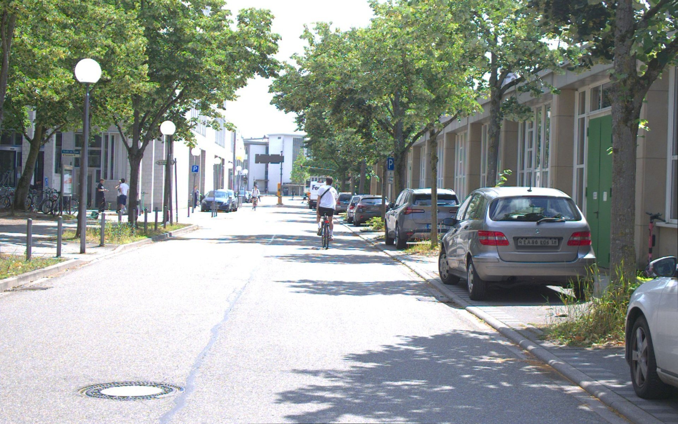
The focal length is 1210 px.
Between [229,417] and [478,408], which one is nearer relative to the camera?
[229,417]

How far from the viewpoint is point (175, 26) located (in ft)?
122

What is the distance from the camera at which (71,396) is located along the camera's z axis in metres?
8.67

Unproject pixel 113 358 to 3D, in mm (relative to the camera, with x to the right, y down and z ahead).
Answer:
(-1919, 1288, 10399)

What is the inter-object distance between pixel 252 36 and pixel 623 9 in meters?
24.9

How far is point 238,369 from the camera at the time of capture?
989 cm

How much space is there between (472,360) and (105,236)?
20.5m

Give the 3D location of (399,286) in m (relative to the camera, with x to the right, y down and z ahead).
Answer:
(1.02, 1.26, 19.47)

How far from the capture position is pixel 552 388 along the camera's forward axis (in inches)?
376

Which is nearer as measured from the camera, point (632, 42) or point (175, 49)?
point (632, 42)

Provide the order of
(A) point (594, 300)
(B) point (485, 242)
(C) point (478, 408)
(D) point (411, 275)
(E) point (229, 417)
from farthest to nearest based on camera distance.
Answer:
(D) point (411, 275), (B) point (485, 242), (A) point (594, 300), (C) point (478, 408), (E) point (229, 417)

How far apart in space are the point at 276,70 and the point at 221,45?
302 centimetres

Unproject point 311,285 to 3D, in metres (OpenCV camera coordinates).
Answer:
(-0.39, 1.21, 18.98)

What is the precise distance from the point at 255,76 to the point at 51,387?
111 ft

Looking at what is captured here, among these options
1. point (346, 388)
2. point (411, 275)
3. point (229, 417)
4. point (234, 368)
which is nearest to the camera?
point (229, 417)

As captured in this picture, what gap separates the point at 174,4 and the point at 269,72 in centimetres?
437

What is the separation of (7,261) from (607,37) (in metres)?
10.8

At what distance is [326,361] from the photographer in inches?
419

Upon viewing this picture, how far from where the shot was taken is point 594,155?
2990 cm

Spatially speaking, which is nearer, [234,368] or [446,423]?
[446,423]

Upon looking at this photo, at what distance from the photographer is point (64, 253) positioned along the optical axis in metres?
23.8

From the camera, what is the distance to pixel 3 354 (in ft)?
34.4

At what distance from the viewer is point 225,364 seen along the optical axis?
401 inches
